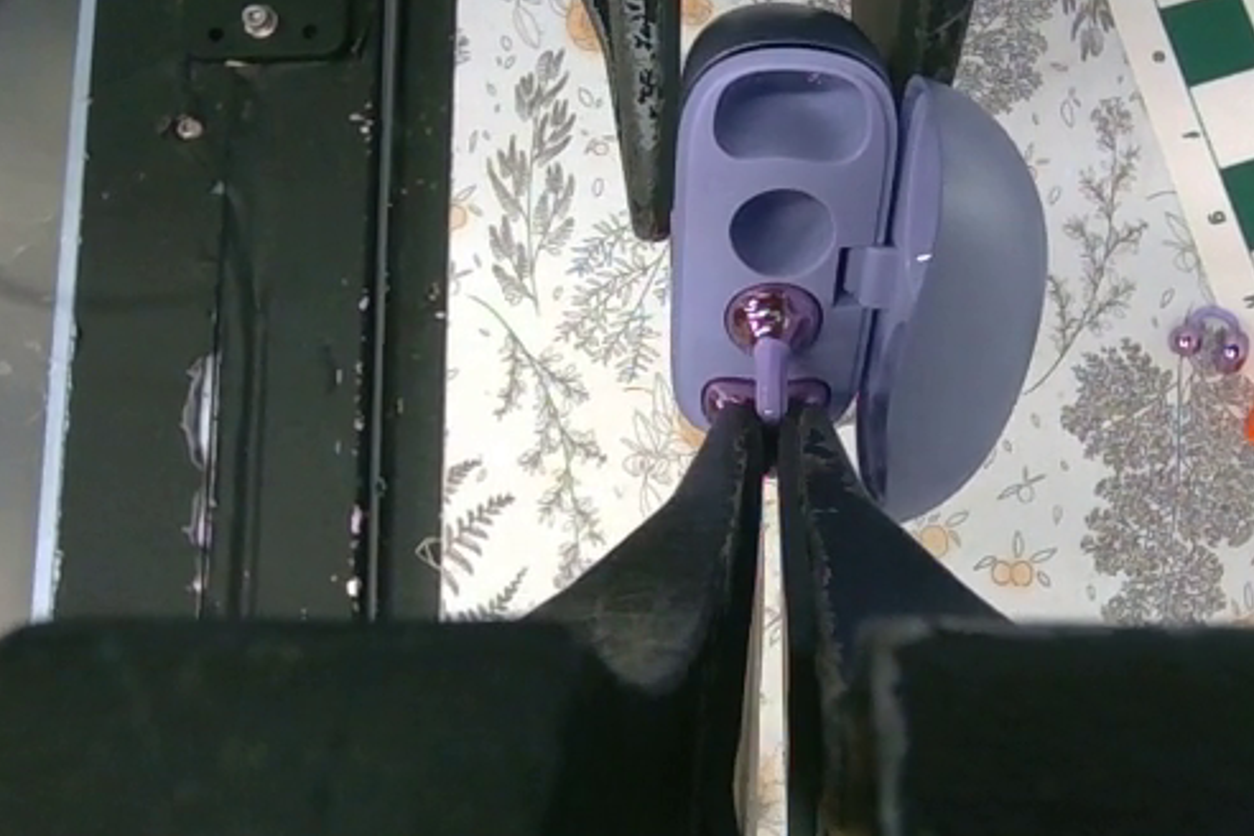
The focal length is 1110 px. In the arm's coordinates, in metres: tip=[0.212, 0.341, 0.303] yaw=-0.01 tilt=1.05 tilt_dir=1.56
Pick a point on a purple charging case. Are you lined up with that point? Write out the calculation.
Purple charging case: at (847, 194)
Going straight down, the gripper lands at: (779, 472)
Offset right in the image ~ 0.010 m
Offset up in the image ~ 0.027 m
Image right, in the arm's axes = (cos(yaw), sin(yaw)) = (cos(-0.01), sin(-0.01)) = (1.000, -0.010)
Image up, in the arm's axes = (-sin(yaw), cos(yaw)) = (0.010, 1.000)
Move = offset right * image right + offset up * image up = 0.010 * (1.000, -0.010) + 0.027 * (0.010, 1.000) = (0.010, 0.027) m
New position = tip + move = (0.212, 0.341) + (0.010, 0.027) = (0.222, 0.368) m
Length of the move = sqrt(0.010**2 + 0.027**2) = 0.029 m
Lined up (within 0.02 m)? 0.029 >= 0.02, so no
